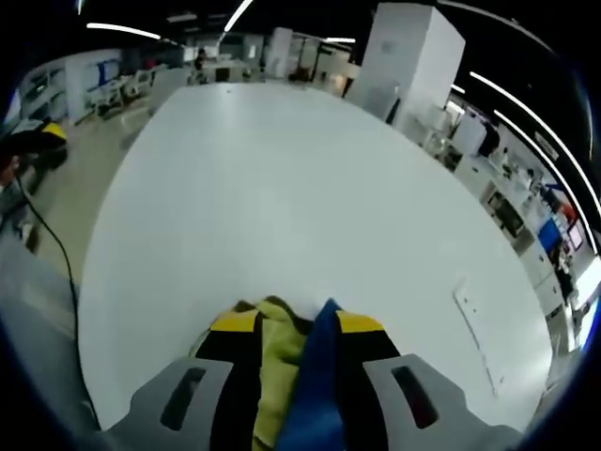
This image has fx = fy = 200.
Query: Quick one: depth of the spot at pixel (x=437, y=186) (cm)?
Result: Roughly 53.6 cm from the viewpoint.
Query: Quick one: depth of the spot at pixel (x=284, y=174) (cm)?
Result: Roughly 38.6 cm from the viewpoint.
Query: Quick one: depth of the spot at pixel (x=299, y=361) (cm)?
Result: Roughly 11.8 cm from the viewpoint.
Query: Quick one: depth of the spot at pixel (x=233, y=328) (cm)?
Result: Roughly 8.4 cm from the viewpoint.
